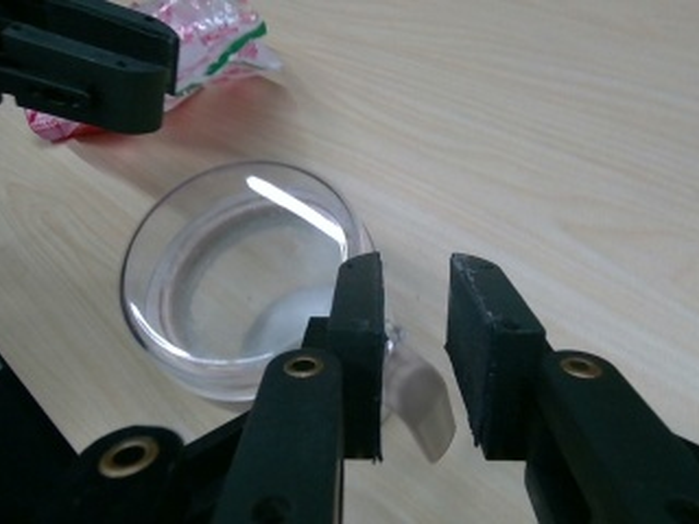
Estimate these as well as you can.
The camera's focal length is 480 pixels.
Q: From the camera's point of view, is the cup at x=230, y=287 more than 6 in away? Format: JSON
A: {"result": true}
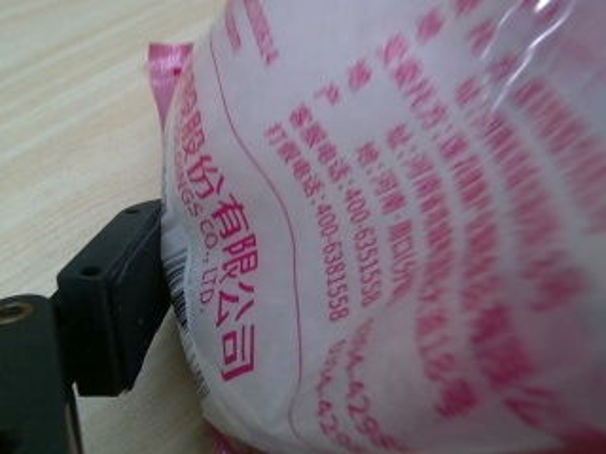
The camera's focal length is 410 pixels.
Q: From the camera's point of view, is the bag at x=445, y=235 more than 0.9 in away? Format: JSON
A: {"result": true}
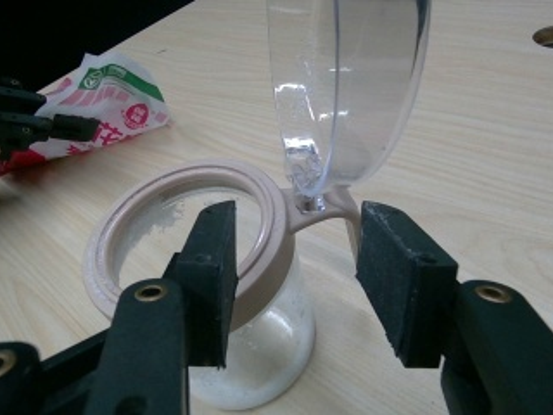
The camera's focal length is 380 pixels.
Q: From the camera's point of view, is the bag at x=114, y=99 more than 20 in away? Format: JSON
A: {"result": false}
